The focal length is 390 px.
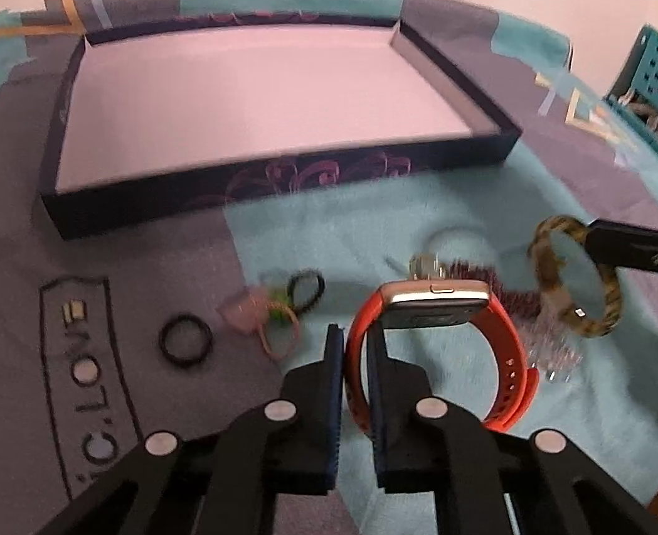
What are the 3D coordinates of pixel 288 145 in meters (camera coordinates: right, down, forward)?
(-0.025, -0.073, 0.225)

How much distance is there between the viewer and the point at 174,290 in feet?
0.53

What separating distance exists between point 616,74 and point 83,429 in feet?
3.52

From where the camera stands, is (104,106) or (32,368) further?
(104,106)

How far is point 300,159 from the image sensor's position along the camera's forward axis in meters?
0.18

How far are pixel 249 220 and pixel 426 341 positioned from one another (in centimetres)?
10.4

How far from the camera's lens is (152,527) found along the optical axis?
4.9 cm

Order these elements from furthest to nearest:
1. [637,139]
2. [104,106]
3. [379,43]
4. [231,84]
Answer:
1. [637,139]
2. [379,43]
3. [231,84]
4. [104,106]

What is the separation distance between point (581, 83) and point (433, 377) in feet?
1.81

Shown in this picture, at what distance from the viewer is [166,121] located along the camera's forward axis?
0.22 meters

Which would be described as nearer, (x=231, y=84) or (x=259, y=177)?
(x=259, y=177)

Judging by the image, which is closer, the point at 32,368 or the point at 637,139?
the point at 32,368

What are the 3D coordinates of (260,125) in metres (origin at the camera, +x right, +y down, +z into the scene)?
(-0.045, -0.089, 0.231)

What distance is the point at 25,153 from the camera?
18.1 cm

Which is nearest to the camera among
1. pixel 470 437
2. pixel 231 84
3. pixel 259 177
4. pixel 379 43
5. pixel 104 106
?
pixel 470 437

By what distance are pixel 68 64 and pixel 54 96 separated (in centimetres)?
3.8

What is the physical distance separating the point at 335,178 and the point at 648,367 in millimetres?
234

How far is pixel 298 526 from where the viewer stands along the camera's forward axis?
0.387 ft

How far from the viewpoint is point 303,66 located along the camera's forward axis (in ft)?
0.93

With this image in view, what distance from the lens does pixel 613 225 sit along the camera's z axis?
0.495ft

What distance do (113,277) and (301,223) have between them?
3.82 inches

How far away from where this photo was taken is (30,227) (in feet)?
0.52

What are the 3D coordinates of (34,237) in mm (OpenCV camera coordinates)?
(-152, -12, 156)
